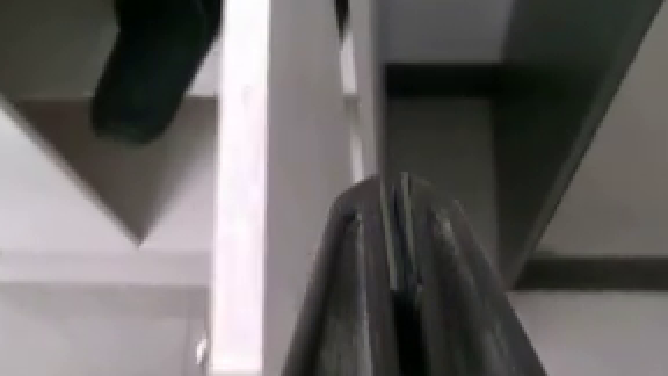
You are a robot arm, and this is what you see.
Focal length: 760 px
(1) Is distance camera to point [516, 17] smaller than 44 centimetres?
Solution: No.
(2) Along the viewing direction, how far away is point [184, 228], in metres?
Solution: Approximately 0.889 metres.
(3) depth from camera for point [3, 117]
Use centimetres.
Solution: Approximately 63.4 centimetres.
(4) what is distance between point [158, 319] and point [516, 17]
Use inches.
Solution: Approximately 23.5 inches.
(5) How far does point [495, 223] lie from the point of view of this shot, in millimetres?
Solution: Approximately 1059 millimetres.
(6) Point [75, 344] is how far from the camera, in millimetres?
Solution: Approximately 1018 millimetres.
